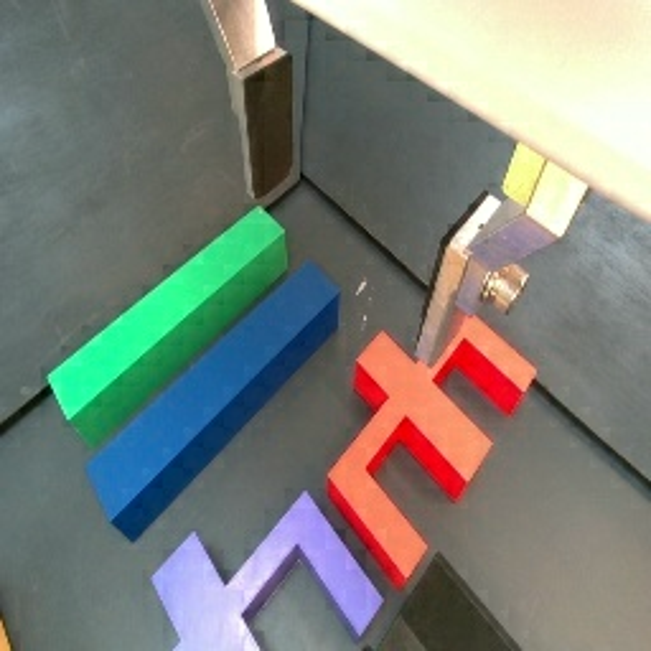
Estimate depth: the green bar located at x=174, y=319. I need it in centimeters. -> 30.8
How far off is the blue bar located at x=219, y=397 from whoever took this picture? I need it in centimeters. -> 27.6
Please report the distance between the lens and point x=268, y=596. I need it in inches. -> 9.8
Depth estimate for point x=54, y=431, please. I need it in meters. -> 0.305
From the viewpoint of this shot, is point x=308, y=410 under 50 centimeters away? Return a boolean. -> true
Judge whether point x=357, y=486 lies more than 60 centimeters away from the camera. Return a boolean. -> false
